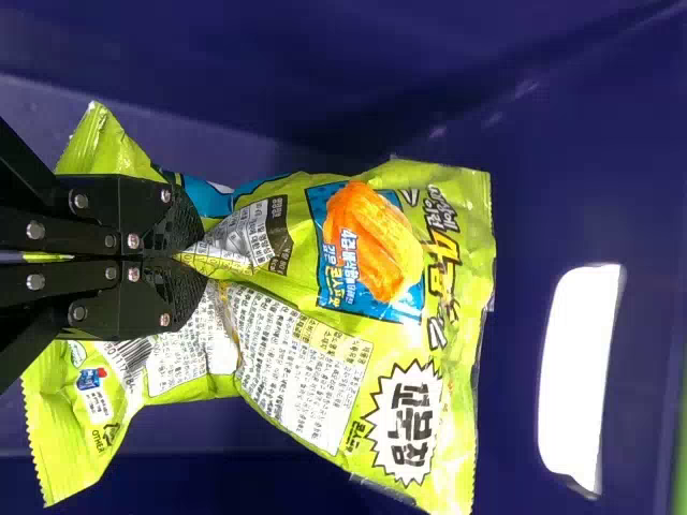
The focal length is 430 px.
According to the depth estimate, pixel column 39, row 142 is 0.233 m from the camera.
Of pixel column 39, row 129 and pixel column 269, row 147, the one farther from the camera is pixel column 269, row 147.
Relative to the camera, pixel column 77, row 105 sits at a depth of 0.243 m.
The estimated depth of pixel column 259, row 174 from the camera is 0.288 m.
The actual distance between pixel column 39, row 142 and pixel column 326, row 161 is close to 0.175 m.
